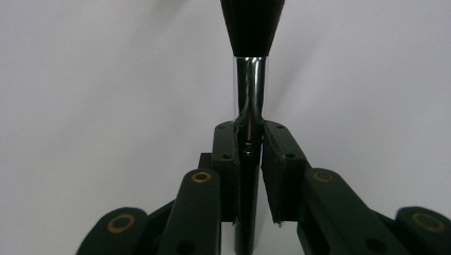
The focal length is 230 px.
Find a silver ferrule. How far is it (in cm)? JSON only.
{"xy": [249, 70], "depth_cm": 7.8}
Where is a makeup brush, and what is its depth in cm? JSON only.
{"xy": [251, 15], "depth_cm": 6.9}
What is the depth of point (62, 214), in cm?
15.6
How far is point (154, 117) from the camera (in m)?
0.160
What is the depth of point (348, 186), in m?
0.067
